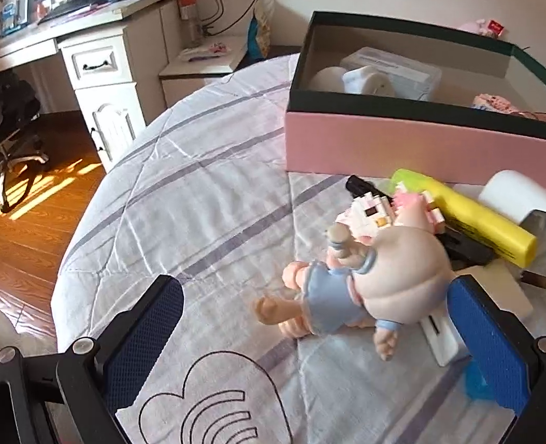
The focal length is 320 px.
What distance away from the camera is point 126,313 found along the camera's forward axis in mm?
87

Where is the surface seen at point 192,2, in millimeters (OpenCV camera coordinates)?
(-360, -874, 1056)

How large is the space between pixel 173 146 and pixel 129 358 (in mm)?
188

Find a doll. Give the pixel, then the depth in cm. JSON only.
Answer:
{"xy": [360, 284], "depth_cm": 11.3}

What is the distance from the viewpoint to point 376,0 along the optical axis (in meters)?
1.039

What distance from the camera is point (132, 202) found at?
195 millimetres

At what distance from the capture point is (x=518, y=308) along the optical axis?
0.111 metres

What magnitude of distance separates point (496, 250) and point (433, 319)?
0.151 feet

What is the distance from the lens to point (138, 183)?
208mm

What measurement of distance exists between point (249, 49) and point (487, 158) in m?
1.161

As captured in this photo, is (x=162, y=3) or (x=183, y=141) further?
(x=162, y=3)

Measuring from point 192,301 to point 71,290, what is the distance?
0.255 feet

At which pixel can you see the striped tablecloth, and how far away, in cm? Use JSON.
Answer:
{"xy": [217, 208], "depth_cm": 19.0}

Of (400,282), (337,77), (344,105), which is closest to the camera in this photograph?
(400,282)

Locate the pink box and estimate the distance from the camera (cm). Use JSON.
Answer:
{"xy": [439, 151], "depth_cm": 18.2}

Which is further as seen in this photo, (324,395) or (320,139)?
(320,139)

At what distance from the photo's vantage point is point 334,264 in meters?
0.122

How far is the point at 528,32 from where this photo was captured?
94.6 centimetres

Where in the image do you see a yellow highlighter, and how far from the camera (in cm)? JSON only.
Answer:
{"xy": [471, 218], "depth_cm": 13.4}

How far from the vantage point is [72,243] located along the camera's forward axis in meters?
0.181

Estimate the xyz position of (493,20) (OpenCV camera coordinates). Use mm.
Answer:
(979, -891, 962)
